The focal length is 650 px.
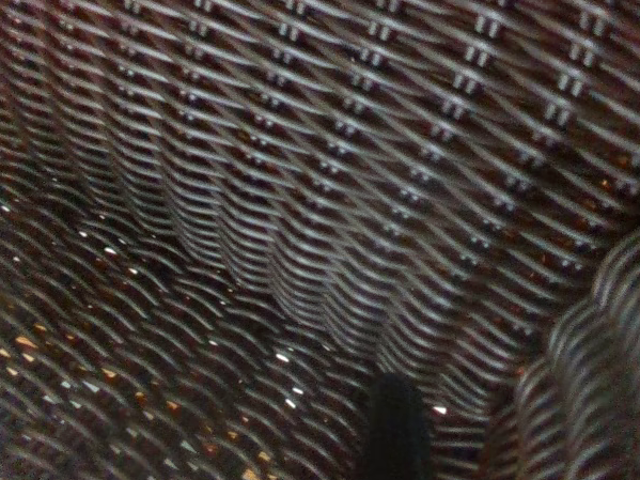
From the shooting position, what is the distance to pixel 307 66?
0.155m

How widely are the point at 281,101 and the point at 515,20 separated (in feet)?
0.191

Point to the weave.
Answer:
(297, 195)

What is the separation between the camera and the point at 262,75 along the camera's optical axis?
0.161 metres

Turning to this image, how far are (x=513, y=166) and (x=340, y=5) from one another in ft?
0.173

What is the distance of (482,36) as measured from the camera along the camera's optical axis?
0.450ft

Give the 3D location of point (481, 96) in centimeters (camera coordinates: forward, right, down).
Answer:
(14.3, 3.5, -3.1)

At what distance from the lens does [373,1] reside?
0.142 m

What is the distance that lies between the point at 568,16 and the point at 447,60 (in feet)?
0.083

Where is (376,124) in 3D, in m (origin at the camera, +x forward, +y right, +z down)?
(0.156, 0.014, -0.028)

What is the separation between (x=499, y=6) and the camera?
13.3 cm

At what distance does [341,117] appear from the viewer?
0.521ft

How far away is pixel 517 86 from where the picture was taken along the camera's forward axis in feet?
0.456

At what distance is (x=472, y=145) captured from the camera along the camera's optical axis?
0.491ft
